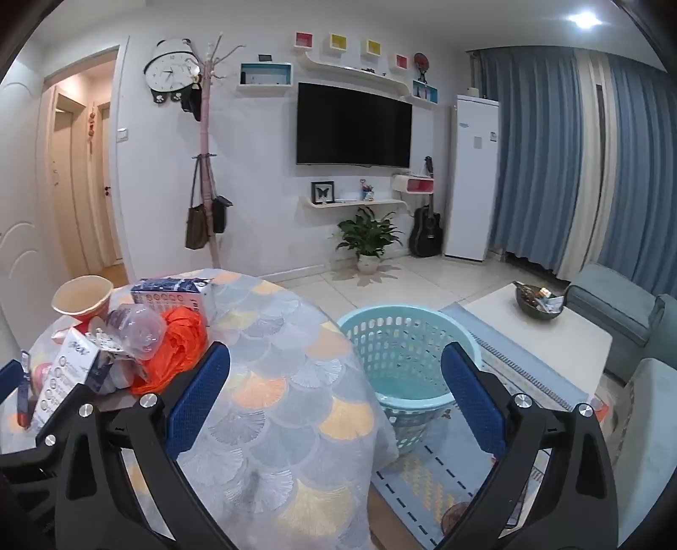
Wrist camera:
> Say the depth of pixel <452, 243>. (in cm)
253 centimetres
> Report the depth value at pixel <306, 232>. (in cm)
202 centimetres
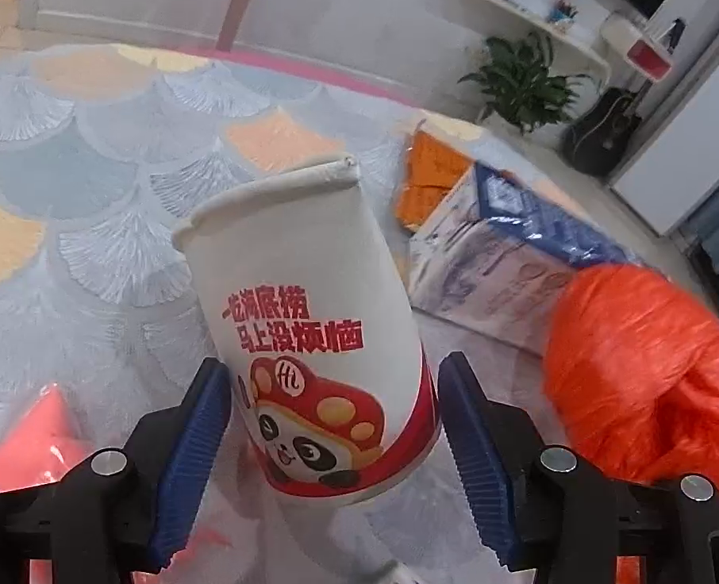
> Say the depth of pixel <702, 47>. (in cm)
197 centimetres
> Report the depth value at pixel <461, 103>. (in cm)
200 centimetres
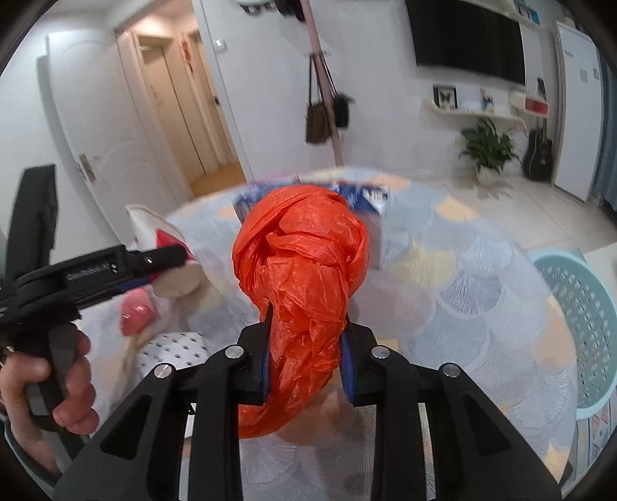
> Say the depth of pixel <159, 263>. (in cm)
15 centimetres
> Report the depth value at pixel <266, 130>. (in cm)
150 centimetres
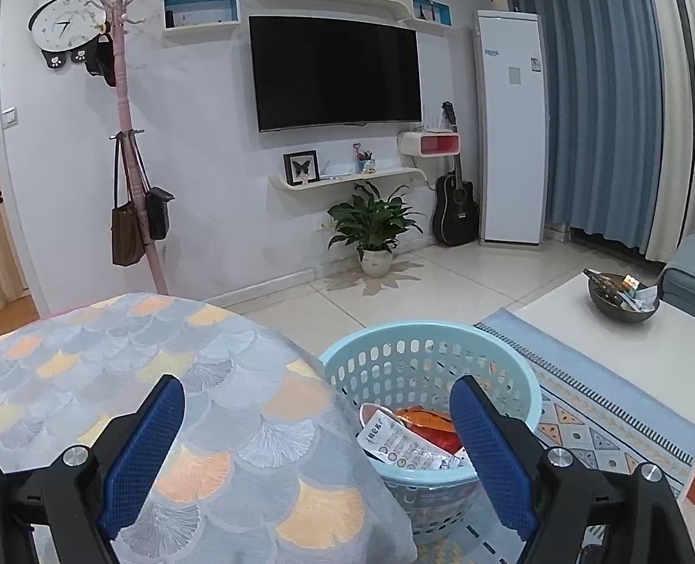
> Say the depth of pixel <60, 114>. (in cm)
116 centimetres
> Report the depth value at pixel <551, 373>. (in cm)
74 centimetres
